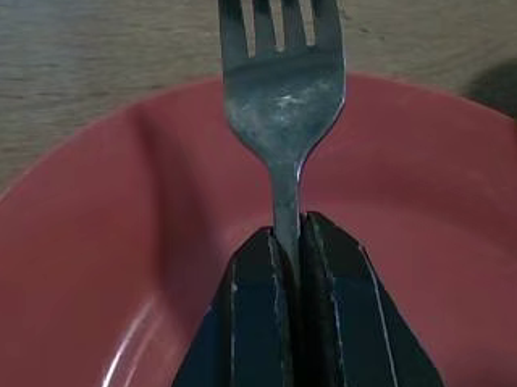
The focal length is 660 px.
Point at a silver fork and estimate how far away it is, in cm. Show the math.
Pixel: (281, 92)
Edges: (224, 68), (343, 60)
Size in the image = sqrt((343 - 224)**2 + (68 - 60)**2) = 119 px
Physical size ~ 2.3 cm
Distance = focal length * physical size / size in the image = 660 * 2.3 / 119 = 12.8 cm
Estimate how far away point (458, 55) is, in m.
0.233
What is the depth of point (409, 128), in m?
0.174
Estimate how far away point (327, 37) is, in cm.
12.6
